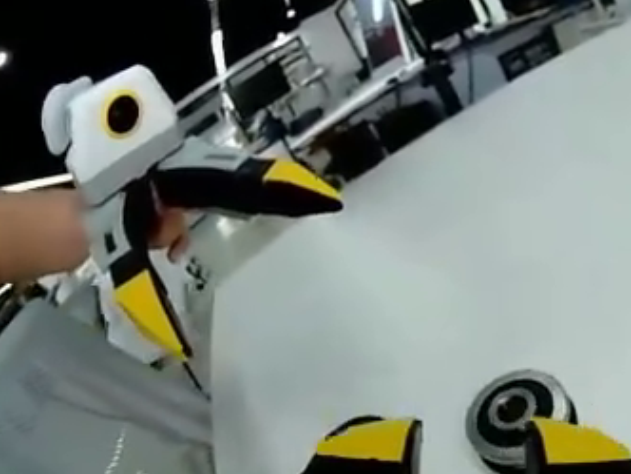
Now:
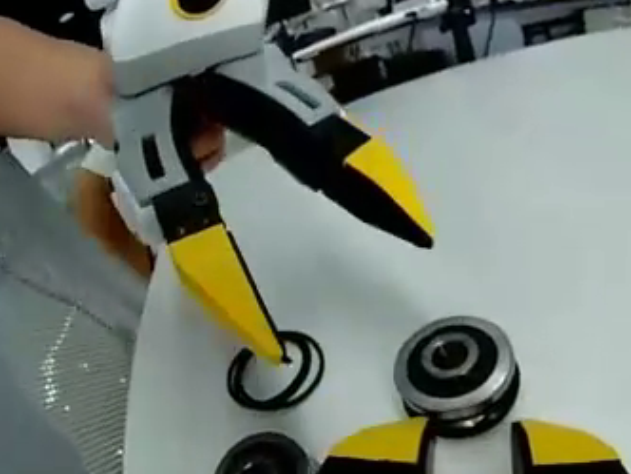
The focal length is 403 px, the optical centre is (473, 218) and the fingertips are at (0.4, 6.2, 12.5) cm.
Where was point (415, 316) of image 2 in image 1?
[473, 378]
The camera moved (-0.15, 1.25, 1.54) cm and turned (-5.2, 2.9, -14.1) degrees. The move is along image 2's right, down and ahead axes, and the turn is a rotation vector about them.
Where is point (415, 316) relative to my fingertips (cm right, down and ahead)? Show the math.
Match in image 1: (473, 378)
Lens distortion: too large to triangulate
Estimated depth ≈ 17.5 cm
Right of the camera ≈ -2.6 cm
Down from the camera ≈ 4.4 cm
From the fingertips = (right, down, depth) - fingertips = (-2.6, 4.4, 17.5) - (0.4, 6.2, 12.5) = (-3.0, -1.8, 5.0) cm
Would the fingertips close on that exact spot? no
